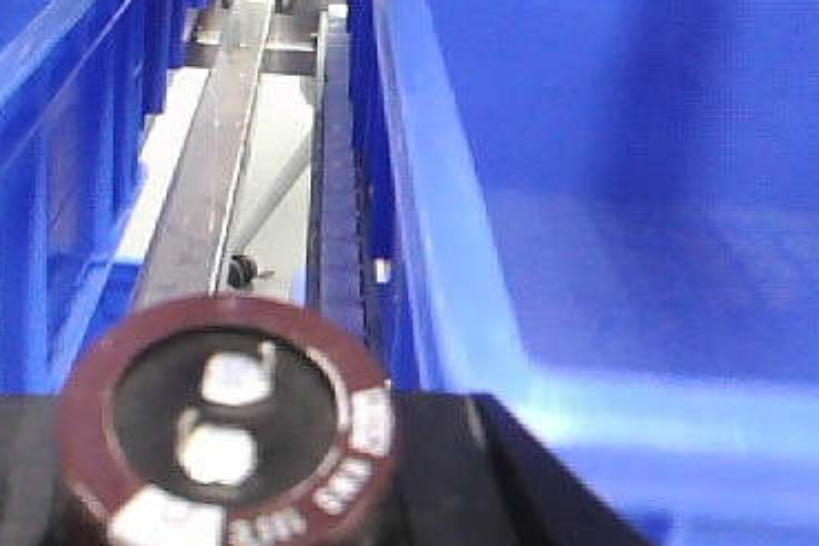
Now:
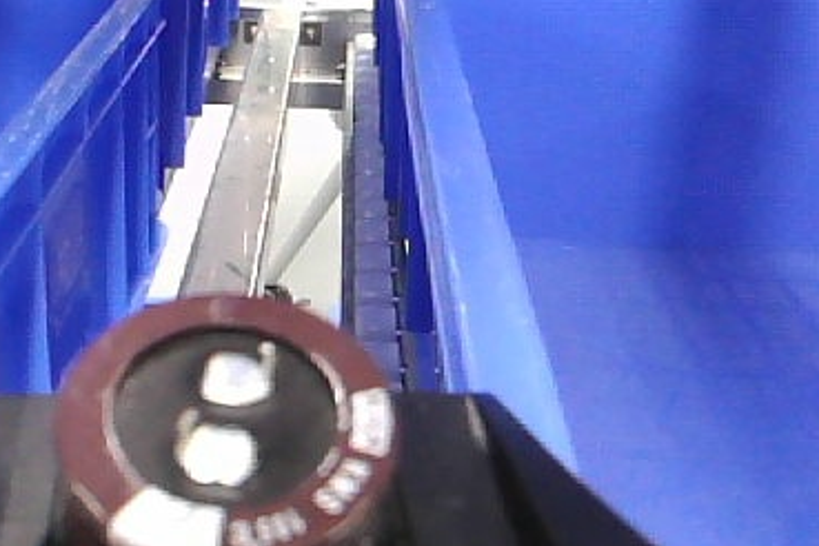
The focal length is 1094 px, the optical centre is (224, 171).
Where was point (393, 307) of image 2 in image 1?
[357, 245]
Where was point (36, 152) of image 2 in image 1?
[44, 57]
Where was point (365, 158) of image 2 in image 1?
[334, 115]
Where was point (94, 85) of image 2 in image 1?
[92, 11]
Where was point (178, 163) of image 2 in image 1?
[159, 109]
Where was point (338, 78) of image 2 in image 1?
[310, 46]
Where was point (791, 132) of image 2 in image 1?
[727, 92]
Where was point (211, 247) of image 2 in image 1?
[189, 183]
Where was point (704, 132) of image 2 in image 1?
[648, 90]
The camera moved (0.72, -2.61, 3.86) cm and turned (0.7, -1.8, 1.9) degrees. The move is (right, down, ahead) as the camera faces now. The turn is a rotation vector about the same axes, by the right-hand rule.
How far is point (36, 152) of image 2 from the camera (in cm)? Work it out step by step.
Same point in image 1: (44, 57)
Lens distortion: small
Without the rotation = (44, 57) rotated by (-0.7, 1.8, -1.9) degrees = (76, 76)
Parallax in y = 76 − 152 = -76 px
Pixels from centre = 76 − 171 = -95 px
Depth = (focal length × move down − pixels from centre × move ahead) ÷ parallax = (1094 × (-2.61) − (-95) × 3.86) ÷ (-76) = (-2855.34 − (-366.7)) ÷ (-76) = -2488.64 ÷ (-76) = 32.7 cm
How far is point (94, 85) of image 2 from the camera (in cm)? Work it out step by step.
Same point in image 1: (92, 11)
Lens distortion: small
Without the rotation = (92, 11) rotated by (-0.7, 1.8, -1.9) degrees = (122, 29)
Parallax in y = 29 − 85 = -56 px
Pixels from centre = 29 − 171 = -142 px
Depth = (focal length × move down − pixels from centre × move ahead) ÷ parallax = (1094 × (-2.61) − (-142) × 3.86) ÷ (-56) = (-2855.34 − (-548.12)) ÷ (-56) = -2307.22 ÷ (-56) = 41.2 cm
